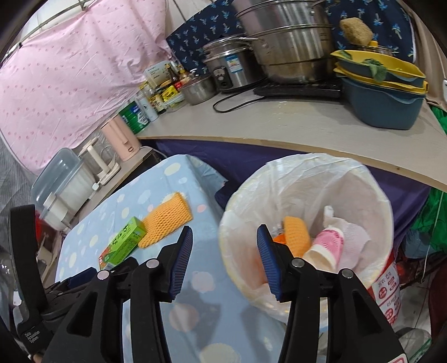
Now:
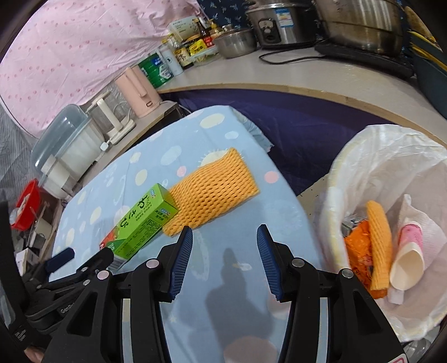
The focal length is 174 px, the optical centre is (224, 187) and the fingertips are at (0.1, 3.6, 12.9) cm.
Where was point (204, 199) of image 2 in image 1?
[160, 224]
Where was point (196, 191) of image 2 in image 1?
[155, 220]
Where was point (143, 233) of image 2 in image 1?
[126, 247]
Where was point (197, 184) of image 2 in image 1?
[156, 216]
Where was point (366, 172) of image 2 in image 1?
[274, 196]
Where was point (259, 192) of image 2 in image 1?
[192, 218]
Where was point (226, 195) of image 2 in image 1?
[171, 221]
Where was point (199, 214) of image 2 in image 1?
[157, 233]
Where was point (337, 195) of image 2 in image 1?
[229, 216]
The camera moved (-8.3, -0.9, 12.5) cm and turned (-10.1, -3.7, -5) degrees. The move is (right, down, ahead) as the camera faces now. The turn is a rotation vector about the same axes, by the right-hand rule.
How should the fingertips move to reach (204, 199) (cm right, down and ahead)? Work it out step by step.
In image 1: (160, 224)
Lens distortion: too large to triangulate
Depth ≈ 19.9 cm
Right of the camera = (x - centre x) · depth / focal length = (204 - 224) · 19.9 / 174 = -2.3 cm
Down from the camera = (y - centre y) · depth / focal length = (199 - 187) · 19.9 / 174 = 1.4 cm
From the fingertips = (right, down, depth) - fingertips = (-2.3, 1.4, 19.9) - (0.1, 3.6, 12.9) = (-2.4, -2.2, 7.0) cm
Between the fingers? no
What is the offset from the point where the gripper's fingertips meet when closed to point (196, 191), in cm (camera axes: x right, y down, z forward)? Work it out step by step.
In image 1: (155, 220)
Lens distortion: too large to triangulate
Depth ≈ 20.5 cm
Right of the camera = (x - centre x) · depth / focal length = (196 - 224) · 20.5 / 174 = -3.3 cm
Down from the camera = (y - centre y) · depth / focal length = (191 - 187) · 20.5 / 174 = 0.5 cm
From the fingertips = (right, down, depth) - fingertips = (-3.3, 0.5, 20.5) - (0.1, 3.6, 12.9) = (-3.4, -3.1, 7.6) cm
Between the fingers? no
